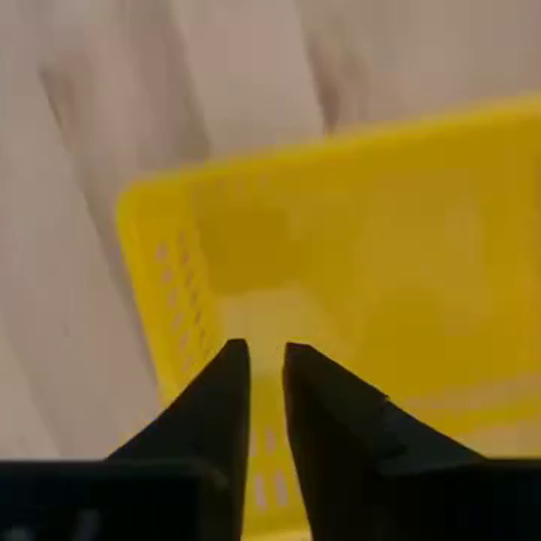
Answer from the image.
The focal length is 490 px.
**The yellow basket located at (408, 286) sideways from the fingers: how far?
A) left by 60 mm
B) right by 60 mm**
B

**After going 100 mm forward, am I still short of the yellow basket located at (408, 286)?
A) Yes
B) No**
B

